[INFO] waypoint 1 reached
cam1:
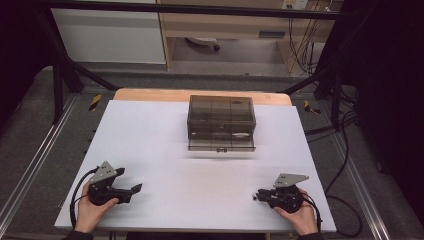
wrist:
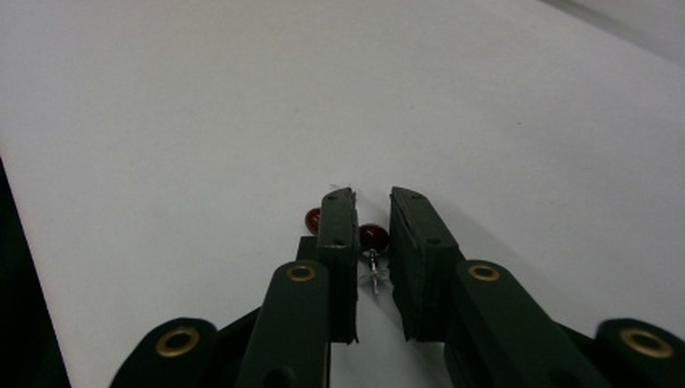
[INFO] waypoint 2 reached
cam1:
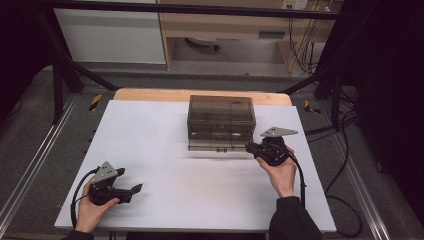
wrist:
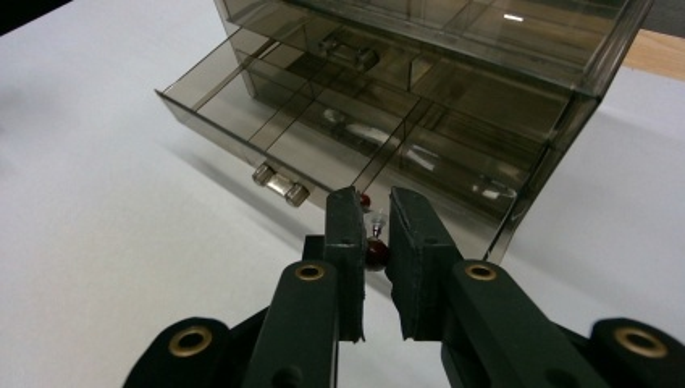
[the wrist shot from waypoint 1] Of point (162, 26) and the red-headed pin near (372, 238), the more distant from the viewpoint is point (162, 26).
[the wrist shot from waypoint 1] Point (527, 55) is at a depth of 0.143 meters.
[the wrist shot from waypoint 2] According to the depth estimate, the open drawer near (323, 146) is 0.268 meters from the camera.
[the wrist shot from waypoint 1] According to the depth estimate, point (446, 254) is 0.071 meters from the camera.
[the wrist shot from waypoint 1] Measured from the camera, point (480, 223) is 0.114 meters away.
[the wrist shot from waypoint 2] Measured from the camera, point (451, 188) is 0.231 meters away.
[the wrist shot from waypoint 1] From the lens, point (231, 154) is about 0.140 meters away.
